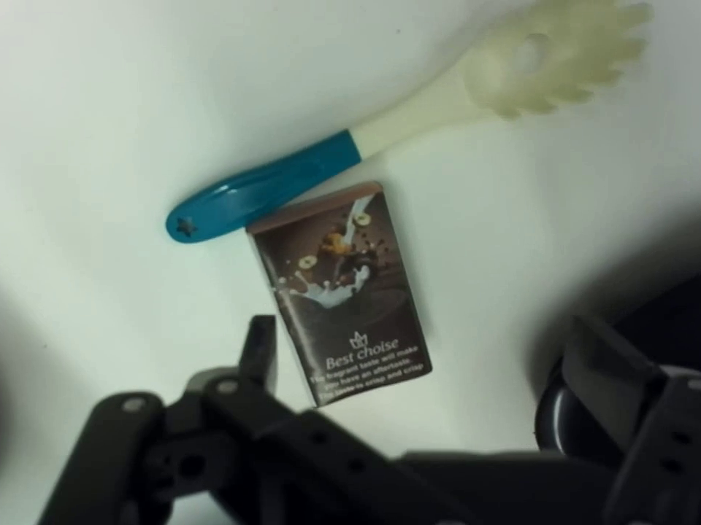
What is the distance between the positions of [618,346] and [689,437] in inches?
1.77

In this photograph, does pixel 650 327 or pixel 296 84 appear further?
pixel 650 327

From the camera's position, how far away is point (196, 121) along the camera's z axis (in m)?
0.178

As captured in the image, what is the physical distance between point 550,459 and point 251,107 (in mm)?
138

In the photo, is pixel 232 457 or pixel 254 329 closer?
pixel 232 457

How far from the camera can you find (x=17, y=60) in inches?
6.45

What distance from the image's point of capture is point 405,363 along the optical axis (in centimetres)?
20.0

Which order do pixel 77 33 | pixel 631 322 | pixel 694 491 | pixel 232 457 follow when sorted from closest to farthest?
pixel 694 491 < pixel 232 457 < pixel 77 33 < pixel 631 322

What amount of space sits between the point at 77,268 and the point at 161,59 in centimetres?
8.1

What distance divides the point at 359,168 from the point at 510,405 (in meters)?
0.126

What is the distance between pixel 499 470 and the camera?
95 millimetres

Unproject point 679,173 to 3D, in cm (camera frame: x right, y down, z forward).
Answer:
(12.3, -3.3, 20.9)

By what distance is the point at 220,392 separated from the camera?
11.1 cm

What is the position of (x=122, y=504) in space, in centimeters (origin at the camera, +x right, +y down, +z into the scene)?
(-3.5, 3.8, 8.1)

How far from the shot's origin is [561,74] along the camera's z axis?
0.573 ft

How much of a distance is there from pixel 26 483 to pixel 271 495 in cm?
18.2

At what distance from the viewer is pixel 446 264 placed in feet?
0.689

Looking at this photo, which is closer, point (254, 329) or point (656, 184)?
point (254, 329)

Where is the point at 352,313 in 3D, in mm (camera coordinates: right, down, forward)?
(0, 18, 190)

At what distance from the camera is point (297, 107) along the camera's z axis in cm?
18.1

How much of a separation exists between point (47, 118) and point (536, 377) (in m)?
0.213

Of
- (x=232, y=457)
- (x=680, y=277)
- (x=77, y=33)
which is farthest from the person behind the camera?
(x=680, y=277)

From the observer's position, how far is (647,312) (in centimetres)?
20.0
